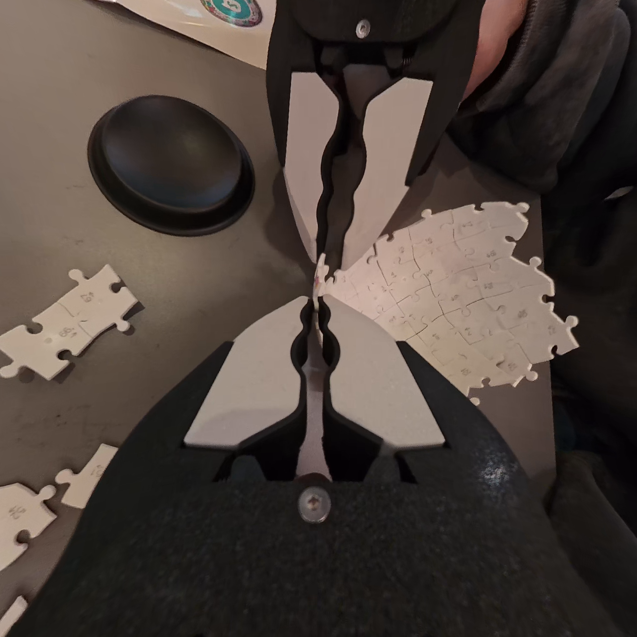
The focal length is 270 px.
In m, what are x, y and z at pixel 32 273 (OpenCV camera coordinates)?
(-0.143, -0.023, 0.134)

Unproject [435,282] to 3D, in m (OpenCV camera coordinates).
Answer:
(0.079, -0.025, 0.181)

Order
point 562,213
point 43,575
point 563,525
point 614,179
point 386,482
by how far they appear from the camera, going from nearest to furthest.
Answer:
1. point 386,482
2. point 43,575
3. point 563,525
4. point 614,179
5. point 562,213

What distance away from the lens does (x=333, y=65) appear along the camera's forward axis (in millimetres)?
123

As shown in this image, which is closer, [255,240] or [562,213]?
[255,240]

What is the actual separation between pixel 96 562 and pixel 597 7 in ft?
1.159

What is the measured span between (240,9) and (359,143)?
0.425ft

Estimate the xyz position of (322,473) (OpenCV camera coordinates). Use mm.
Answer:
(2, 100, 171)

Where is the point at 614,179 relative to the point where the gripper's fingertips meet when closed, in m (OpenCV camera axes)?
(0.338, -0.148, 0.161)

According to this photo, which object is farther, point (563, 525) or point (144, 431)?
point (563, 525)

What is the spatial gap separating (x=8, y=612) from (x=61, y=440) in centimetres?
6.6

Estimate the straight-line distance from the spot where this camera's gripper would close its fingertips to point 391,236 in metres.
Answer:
0.073

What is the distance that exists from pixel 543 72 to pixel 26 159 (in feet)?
1.119

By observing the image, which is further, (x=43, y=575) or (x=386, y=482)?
(x=43, y=575)

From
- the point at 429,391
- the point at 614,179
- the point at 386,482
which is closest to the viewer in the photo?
the point at 386,482

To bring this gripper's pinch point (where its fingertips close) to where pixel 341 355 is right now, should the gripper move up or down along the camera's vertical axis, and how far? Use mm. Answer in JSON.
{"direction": "down", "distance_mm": 22}

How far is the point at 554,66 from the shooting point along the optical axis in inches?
7.69

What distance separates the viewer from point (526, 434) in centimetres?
24.4

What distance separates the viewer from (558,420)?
14.21 inches

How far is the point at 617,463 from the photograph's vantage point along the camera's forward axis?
0.960 ft

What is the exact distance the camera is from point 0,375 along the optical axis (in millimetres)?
123

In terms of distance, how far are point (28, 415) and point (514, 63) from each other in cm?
35.4

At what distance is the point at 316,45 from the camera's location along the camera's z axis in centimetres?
12.4

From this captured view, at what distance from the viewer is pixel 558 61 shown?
0.634ft

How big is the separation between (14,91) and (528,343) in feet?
1.031

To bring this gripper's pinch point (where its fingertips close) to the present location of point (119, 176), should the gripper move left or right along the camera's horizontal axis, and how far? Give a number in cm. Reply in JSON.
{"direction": "left", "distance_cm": 10.5}

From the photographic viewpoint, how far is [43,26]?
0.152 metres
